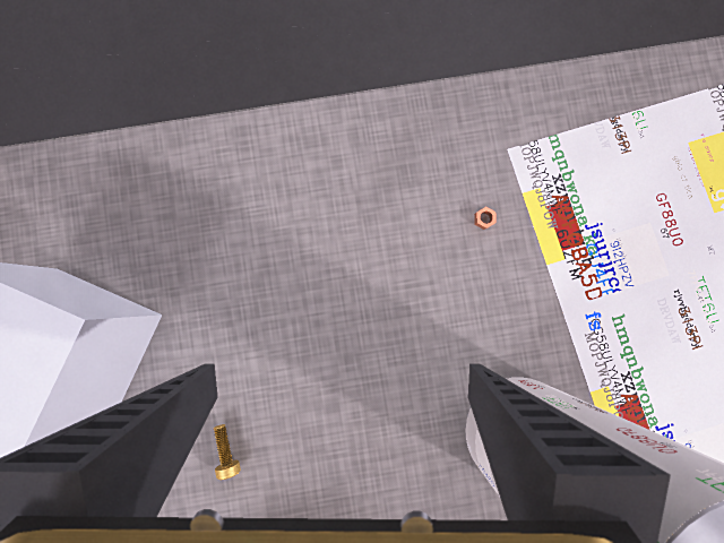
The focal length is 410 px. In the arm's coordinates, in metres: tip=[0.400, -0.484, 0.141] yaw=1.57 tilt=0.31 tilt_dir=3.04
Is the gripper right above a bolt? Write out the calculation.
Bolt: pixel (224, 455)
Where the gripper would land: (347, 352)
Gap right in the picture ≈ -0.059 m
Gap up in the picture ≈ -0.047 m
Picture right, in the arm's axes = (cos(yaw), sin(yaw)) = (cos(1.57), sin(1.57)) = (0.001, 1.000)
Picture up, in the arm's axes = (-sin(yaw), cos(yaw)) = (-1.000, 0.001)
Move = gap right * picture right + gap up * picture up = -0.059 * (0.001, 1.000) + (-0.047) * (-1.000, 0.001) = (0.047, -0.059) m
Target = tip + move = (0.400, -0.484) + (0.047, -0.059) = (0.447, -0.543) m
Distance to move = sqrt(0.047^2 + (-0.059)^2) = 0.075 m
Lined up (within 0.02 m)? 0.075 >= 0.02, so no
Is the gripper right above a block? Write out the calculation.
Block: pixel (62, 351)
Where the gripper would land: (347, 352)
Gap right in the picture ≈ -0.102 m
Gap up in the picture ≈ 0.008 m
Picture right, in the arm's axes = (cos(yaw), sin(yaw)) = (cos(1.57), sin(1.57)) = (0.001, 1.000)
Picture up, in the arm's axes = (-sin(yaw), cos(yaw)) = (-1.000, 0.001)
Move = gap right * picture right + gap up * picture up = -0.102 * (0.001, 1.000) + 0.008 * (-1.000, 0.001) = (-0.008, -0.102) m
Target = tip + move = (0.400, -0.484) + (-0.008, -0.102) = (0.392, -0.586) m
Distance to move = sqrt((-0.008)^2 + (-0.102)^2) = 0.102 m
Lined up (within 0.02 m)? 0.102 >= 0.02, so no
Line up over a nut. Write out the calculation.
Nut: pixel (480, 222)
Where the gripper would land: (347, 352)
Gap right in the picture ≈ 0.068 m
Gap up in the picture ≈ 0.065 m
Picture right, in the arm's axes = (cos(yaw), sin(yaw)) = (cos(1.57), sin(1.57)) = (0.001, 1.000)
Picture up, in the arm's axes = (-sin(yaw), cos(yaw)) = (-1.000, 0.001)
Move = gap right * picture right + gap up * picture up = 0.068 * (0.001, 1.000) + 0.065 * (-1.000, 0.001) = (-0.065, 0.068) m
Target = tip + move = (0.400, -0.484) + (-0.065, 0.068) = (0.335, -0.416) m
Distance to move = sqrt((-0.065)^2 + 0.068^2) = 0.094 m
Lined up before moving (within 0.02 m)? 0.094 >= 0.02, so no
